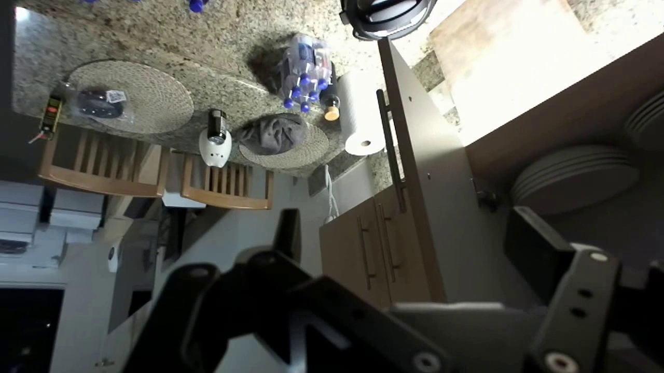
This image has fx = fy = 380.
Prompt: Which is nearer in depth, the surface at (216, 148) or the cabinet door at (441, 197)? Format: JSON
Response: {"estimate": "cabinet door at (441, 197)"}

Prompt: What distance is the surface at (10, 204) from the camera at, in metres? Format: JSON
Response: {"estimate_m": 3.39}

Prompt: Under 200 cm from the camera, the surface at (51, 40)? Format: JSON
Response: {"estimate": true}

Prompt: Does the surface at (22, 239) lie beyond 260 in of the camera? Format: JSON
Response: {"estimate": false}

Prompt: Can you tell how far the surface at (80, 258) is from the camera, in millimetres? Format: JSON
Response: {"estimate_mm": 4076}

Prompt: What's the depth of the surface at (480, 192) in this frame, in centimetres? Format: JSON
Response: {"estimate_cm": 81}

